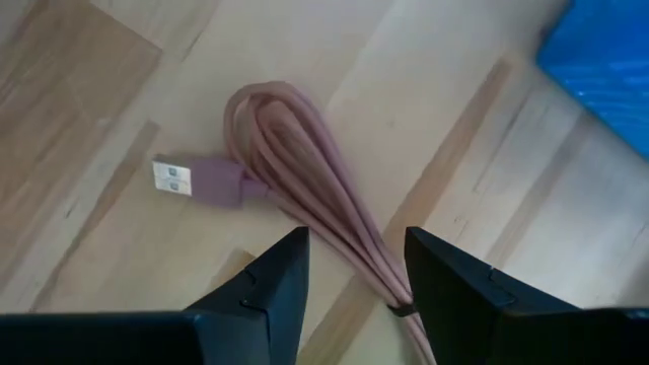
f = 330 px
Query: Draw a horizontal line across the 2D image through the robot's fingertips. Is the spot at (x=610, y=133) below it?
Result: no
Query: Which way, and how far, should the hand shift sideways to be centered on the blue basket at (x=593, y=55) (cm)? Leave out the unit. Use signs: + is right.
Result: 7.3
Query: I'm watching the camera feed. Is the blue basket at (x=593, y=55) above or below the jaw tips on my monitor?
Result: above
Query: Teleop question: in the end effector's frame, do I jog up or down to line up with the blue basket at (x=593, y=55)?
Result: up
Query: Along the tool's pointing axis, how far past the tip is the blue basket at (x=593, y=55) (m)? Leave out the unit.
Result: 0.016
